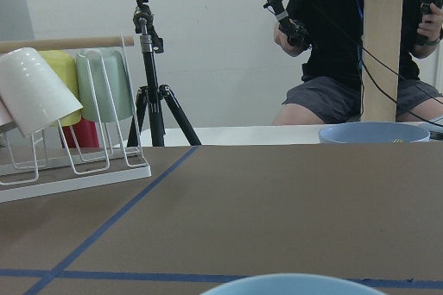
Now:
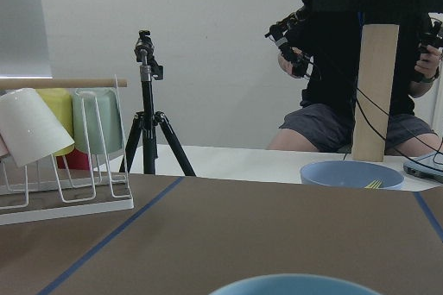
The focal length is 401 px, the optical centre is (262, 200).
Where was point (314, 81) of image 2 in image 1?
[314, 53]
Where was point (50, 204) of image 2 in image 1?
[62, 178]
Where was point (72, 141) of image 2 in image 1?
[80, 106]
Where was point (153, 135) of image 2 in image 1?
[159, 110]
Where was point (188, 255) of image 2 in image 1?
[221, 213]
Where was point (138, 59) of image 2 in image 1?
[137, 30]
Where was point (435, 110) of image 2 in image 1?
[437, 80]
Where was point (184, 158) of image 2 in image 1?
[192, 132]
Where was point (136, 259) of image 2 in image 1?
[164, 220]
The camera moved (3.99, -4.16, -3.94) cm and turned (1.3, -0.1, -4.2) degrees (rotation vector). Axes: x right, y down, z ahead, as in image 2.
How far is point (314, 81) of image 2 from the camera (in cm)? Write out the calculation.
Match in image 1: (314, 53)
Lens distortion: small
Without the rotation = (314, 53) rotated by (-1.3, 0.1, 4.2) degrees = (325, 67)
Parallax in y = 67 - 81 = -14 px
Pixels from centre = 67 - 200 = -133 px
Depth = (focal length · move down - pixels from centre · move ahead) / parallax = (401 · (-4.16) - (-133) · (-3.94)) / (-14) = (-1668.16 - 524.02) / (-14) = -2192.18 / (-14) = 156.6 cm
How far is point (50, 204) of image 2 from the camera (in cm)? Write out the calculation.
Match in image 1: (62, 178)
Lens distortion: small
Without the rotation = (62, 178) rotated by (-1.3, 0.1, 4.2) degrees = (65, 173)
Parallax in y = 173 - 204 = -31 px
Pixels from centre = 173 - 200 = -27 px
Depth = (focal length · move down - pixels from centre · move ahead) / parallax = (401 · (-4.16) - (-27) · (-3.94)) / (-31) = (-1668.16 - 106.38) / (-31) = -1774.54 / (-31) = 57.2 cm
